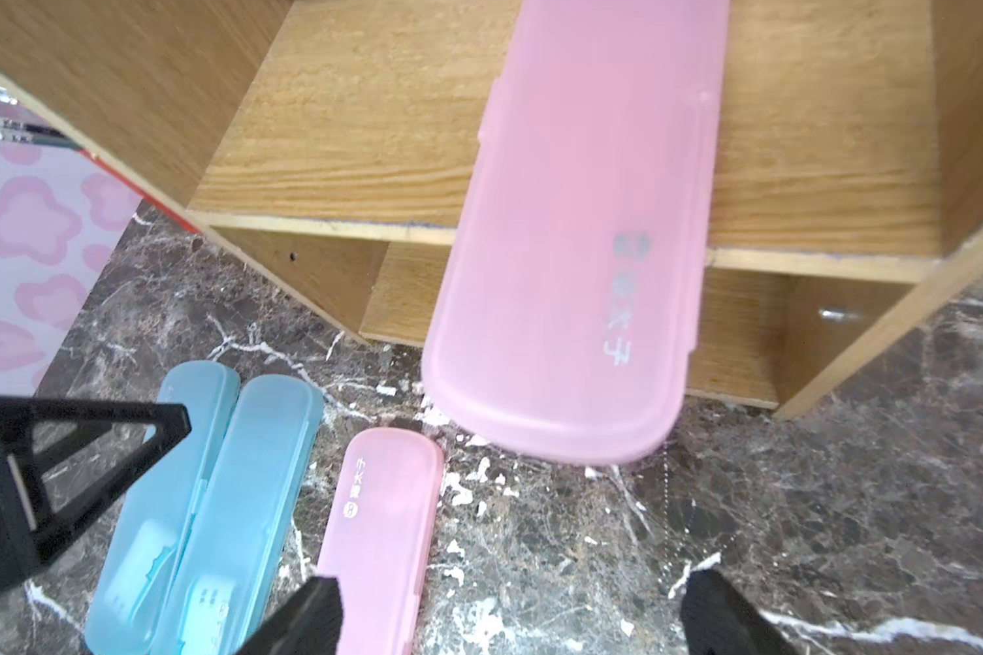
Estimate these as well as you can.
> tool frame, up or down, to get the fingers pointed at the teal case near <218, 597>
Shift down.
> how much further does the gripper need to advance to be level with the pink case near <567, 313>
51 millimetres along the approach axis.
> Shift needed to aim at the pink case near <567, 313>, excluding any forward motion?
About 17 millimetres right and 42 millimetres up.
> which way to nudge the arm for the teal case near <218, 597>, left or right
I'm going with left.
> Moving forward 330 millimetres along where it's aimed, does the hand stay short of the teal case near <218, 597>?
no
